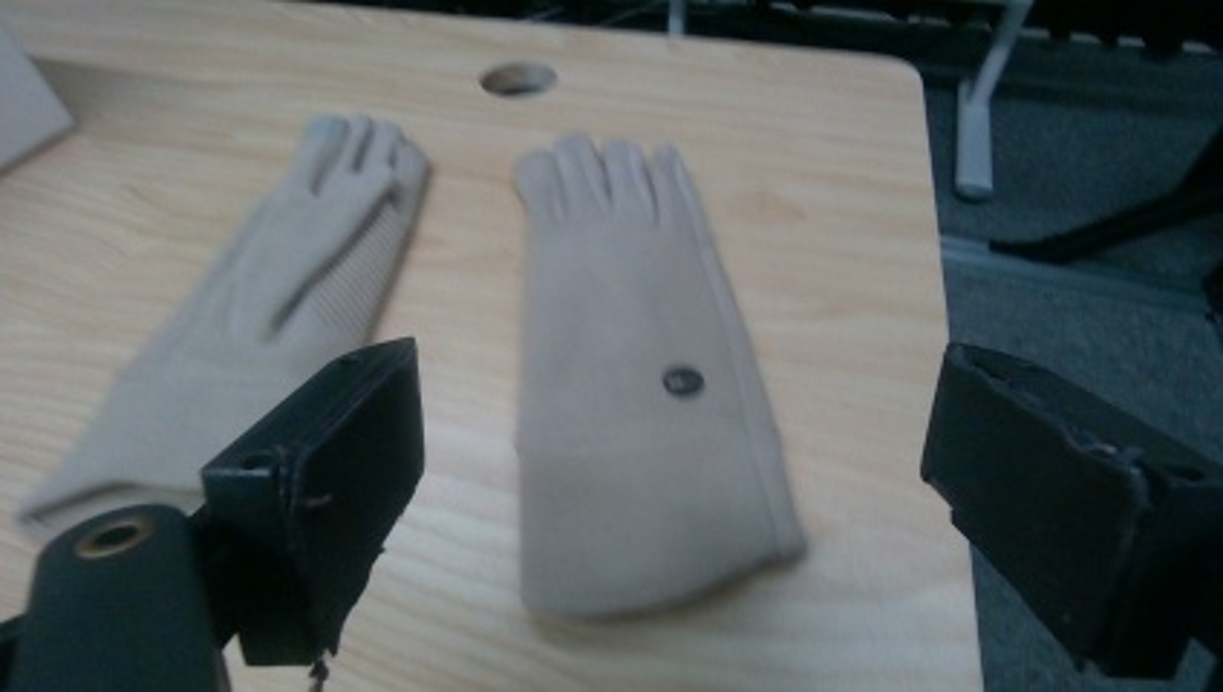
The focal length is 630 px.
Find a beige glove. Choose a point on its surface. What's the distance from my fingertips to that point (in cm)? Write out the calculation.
Where the fingertips would meet: pixel (660, 382), depth ≈ 11.2 cm
Beige glove: pixel (656, 488), depth ≈ 19.7 cm
Ahead = object depth - fingertip depth = 19.7 - 11.2 = 8.5 cm
Right of the fingertips ≈ 0.6 cm
Down from the fingertips ≈ 3.8 cm
Total distance = √(ahead² + right² + down²) = √(8.5² + 0.6² + 3.8²) = 9.3 cm
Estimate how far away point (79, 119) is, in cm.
38.2
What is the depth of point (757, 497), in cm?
19.8
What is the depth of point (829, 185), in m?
0.322
